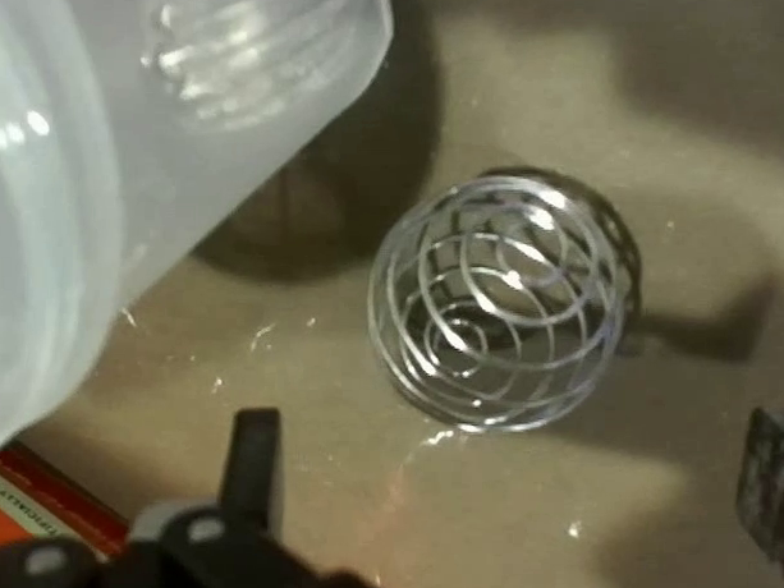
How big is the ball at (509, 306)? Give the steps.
Actual size ~ 6.3 cm
Edges: (449, 190), (566, 414)
Size in the image = sqrt((566 - 449)**2 + (414 - 190)**2) = 253 px
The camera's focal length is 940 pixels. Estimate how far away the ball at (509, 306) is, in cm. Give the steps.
Distance from the camera = focal length * actual size / size in the image = 940 * 6.3 / 253 = 23.4 cm
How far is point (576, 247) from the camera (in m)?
0.210
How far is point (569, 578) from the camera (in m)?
0.259
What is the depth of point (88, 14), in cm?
10.7
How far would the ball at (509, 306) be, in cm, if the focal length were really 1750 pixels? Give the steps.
Distance from the camera = focal length * actual size / size in the image = 1750 * 6.3 / 253 = 43.6 cm
